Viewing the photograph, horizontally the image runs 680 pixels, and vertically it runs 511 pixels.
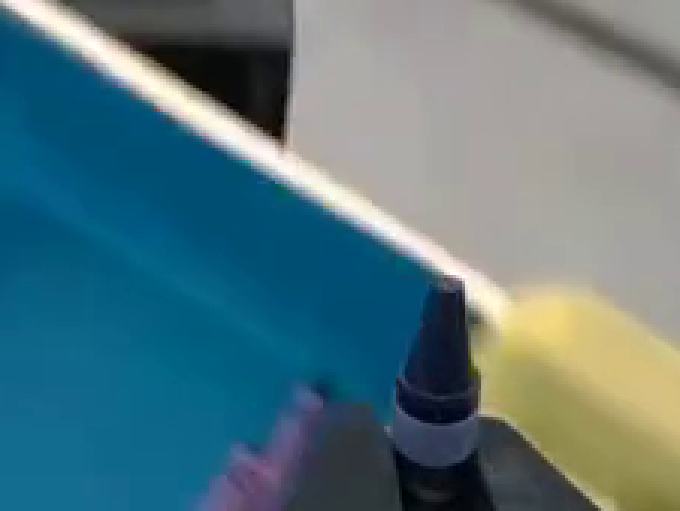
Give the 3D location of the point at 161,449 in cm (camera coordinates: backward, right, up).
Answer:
(-29.1, -5.4, -5.8)

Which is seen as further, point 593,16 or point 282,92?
point 593,16

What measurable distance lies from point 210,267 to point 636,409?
0.140 metres

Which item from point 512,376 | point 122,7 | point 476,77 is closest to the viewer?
point 512,376

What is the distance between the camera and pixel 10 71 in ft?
1.032

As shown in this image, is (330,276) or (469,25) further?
(469,25)

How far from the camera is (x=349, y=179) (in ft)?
4.841

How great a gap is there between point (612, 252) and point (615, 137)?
0.809ft

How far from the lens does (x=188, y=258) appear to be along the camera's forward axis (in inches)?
12.70

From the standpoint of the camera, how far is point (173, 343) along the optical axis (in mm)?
313

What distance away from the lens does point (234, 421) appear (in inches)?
11.75

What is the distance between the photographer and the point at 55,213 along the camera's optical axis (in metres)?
0.335

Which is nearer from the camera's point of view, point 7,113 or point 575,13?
point 7,113

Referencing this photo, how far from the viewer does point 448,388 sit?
0.312 ft

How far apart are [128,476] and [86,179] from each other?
103 millimetres

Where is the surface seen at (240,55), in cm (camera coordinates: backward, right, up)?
(-82.7, -8.4, 16.6)

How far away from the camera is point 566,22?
69.60 inches

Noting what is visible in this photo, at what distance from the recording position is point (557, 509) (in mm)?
79

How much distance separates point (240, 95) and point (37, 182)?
545 millimetres

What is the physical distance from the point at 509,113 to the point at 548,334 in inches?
54.35

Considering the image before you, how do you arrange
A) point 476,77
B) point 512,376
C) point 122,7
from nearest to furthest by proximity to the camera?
point 512,376 → point 122,7 → point 476,77

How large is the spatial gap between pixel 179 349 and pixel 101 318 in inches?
1.09

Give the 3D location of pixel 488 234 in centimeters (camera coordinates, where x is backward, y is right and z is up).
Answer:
(-143.6, 21.5, 3.0)
